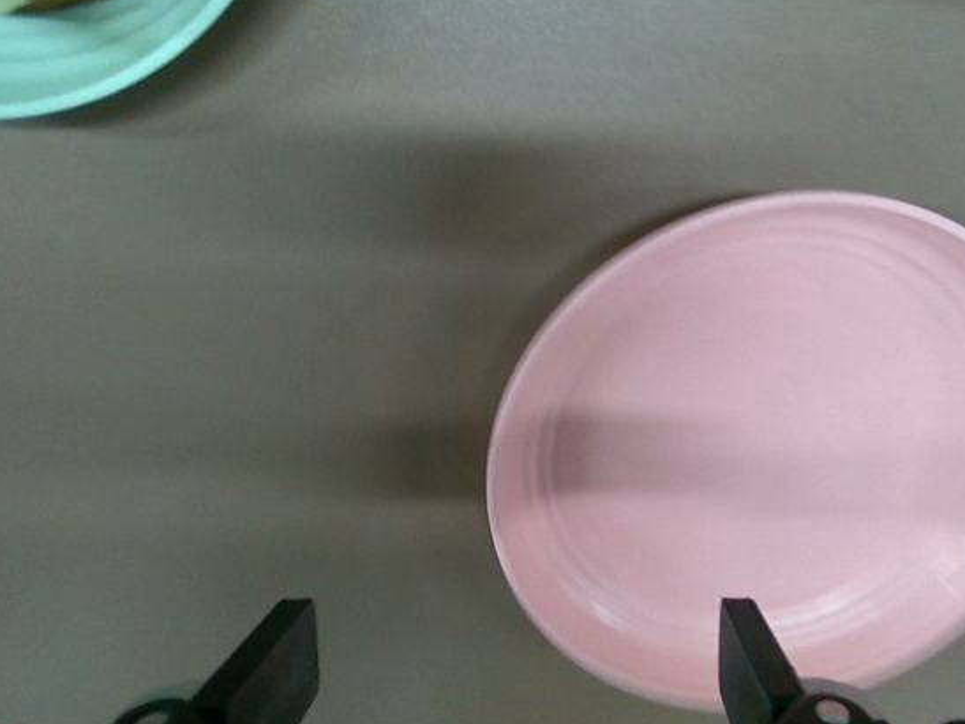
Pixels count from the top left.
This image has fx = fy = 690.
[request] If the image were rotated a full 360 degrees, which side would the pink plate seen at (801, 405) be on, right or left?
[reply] right
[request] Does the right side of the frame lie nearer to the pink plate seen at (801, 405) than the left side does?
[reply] yes
